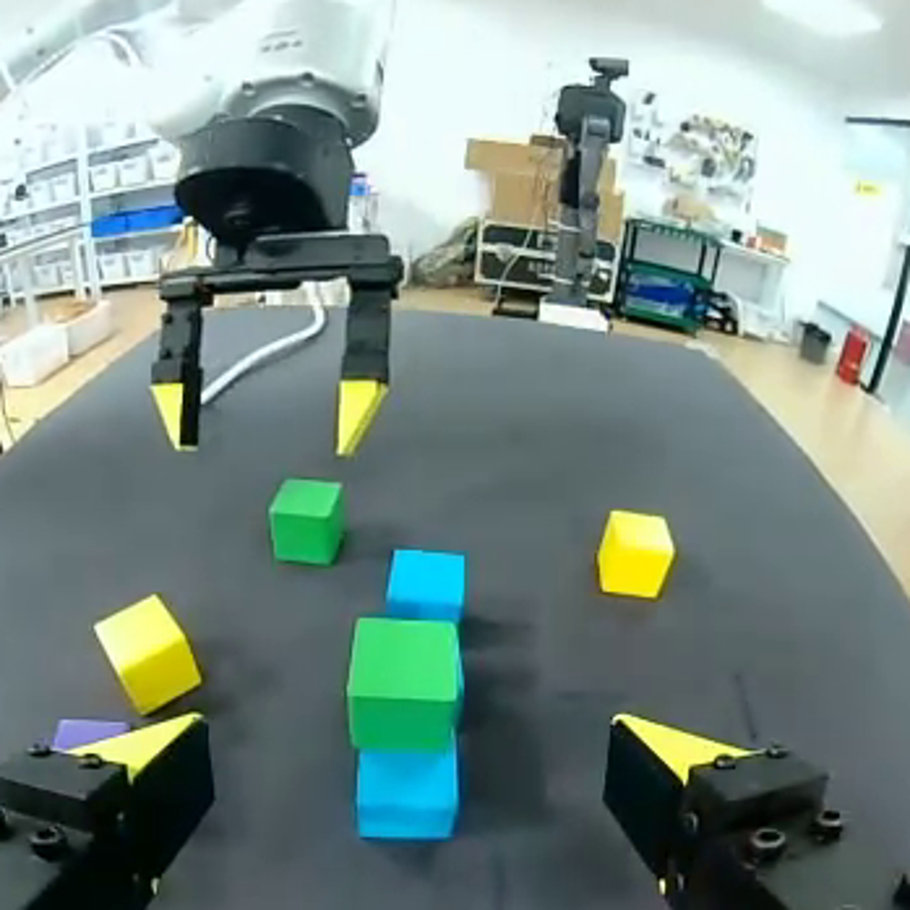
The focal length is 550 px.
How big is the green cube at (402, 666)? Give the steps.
True size ≈ 3.9 cm
Edges: (402, 621), (402, 749)
Apparent size = 749 - 621 = 128 px
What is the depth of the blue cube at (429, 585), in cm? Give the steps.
True size ≈ 2.9 cm
Edges: (390, 582), (463, 589)
Apparent size = √((463 - 390)² + (589 - 582)²) = 73 px
Distance from the camera = focal length · true size / apparent size = 550 · 2.9 / 73 = 21.8 cm
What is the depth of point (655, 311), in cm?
356.4
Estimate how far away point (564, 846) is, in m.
0.162
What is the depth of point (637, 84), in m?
2.958
